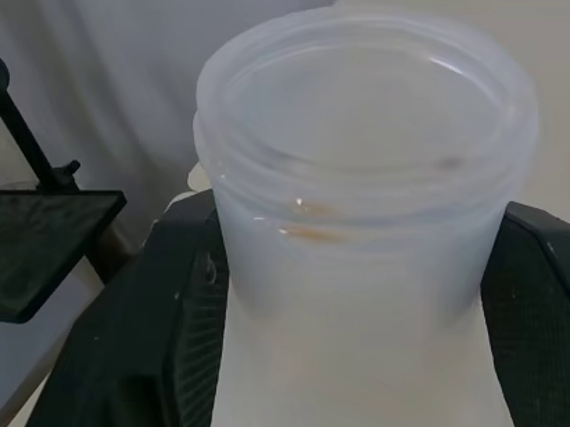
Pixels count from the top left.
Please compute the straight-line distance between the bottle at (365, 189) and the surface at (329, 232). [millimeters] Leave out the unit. 7
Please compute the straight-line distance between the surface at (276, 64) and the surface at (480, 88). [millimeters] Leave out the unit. 34
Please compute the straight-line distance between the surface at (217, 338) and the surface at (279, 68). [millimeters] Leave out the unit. 45
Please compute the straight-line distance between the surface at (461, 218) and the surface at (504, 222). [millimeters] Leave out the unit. 16
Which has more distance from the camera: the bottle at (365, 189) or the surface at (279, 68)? surface at (279, 68)
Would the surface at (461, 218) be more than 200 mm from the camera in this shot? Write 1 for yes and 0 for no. 0
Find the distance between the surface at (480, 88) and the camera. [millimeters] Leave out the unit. 84
